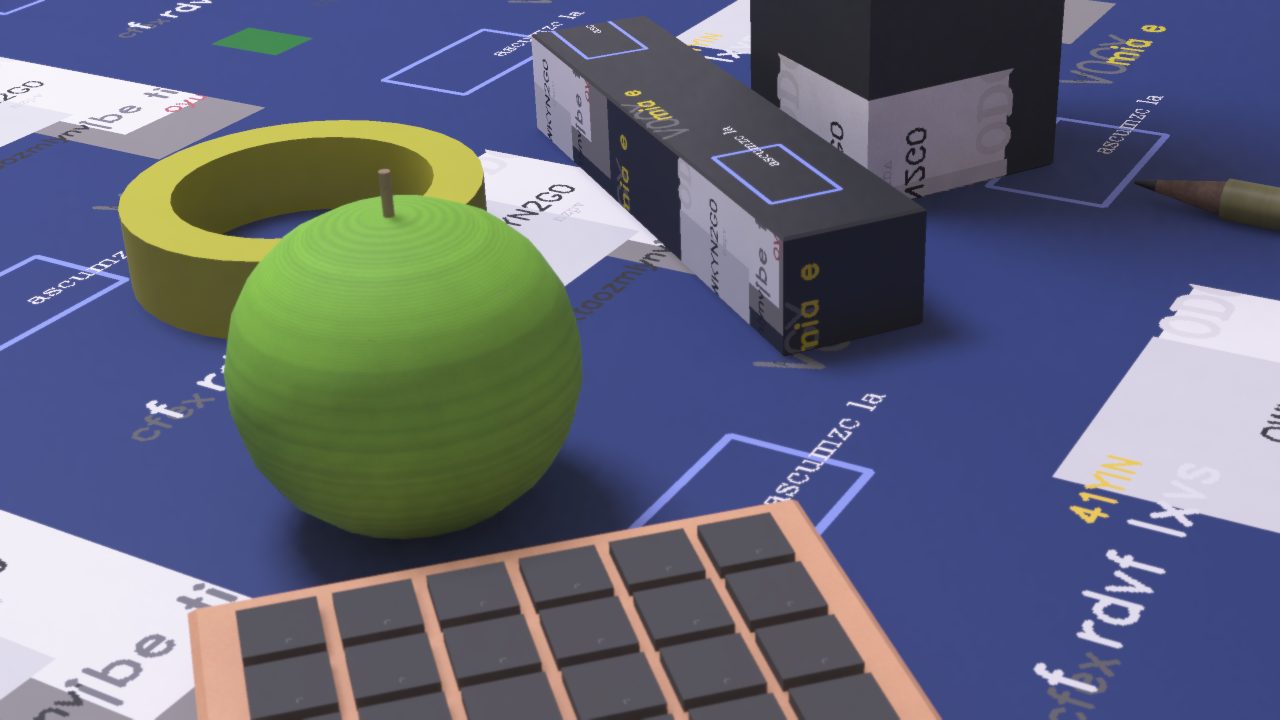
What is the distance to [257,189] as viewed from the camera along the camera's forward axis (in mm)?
574

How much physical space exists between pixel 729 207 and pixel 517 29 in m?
0.268

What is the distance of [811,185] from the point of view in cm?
49.8

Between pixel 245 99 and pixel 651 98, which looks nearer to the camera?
pixel 651 98

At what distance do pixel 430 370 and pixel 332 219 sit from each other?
0.153ft

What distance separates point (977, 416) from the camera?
454mm

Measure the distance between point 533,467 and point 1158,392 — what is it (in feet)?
0.542

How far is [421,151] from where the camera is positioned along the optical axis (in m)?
0.559

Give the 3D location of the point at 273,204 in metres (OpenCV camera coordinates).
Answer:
(-0.115, -0.049, 0.578)

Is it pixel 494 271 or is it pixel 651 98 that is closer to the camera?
pixel 494 271

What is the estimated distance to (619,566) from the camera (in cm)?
37.4

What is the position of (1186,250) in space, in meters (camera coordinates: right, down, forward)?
(0.157, -0.032, 0.533)

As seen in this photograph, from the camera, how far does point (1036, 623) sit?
1.243 ft

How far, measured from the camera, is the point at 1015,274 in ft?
1.716

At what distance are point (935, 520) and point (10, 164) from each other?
0.367 metres

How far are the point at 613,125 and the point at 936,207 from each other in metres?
0.102

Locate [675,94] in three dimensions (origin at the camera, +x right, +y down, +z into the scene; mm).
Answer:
(11, -81, 564)

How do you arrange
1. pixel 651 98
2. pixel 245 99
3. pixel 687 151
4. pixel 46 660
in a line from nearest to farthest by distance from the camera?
1. pixel 46 660
2. pixel 687 151
3. pixel 651 98
4. pixel 245 99

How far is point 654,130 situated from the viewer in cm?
53.8

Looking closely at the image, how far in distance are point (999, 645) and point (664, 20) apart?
1.376 ft

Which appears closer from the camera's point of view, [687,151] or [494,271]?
[494,271]

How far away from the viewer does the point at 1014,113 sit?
0.576 meters

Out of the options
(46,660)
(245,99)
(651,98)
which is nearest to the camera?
(46,660)
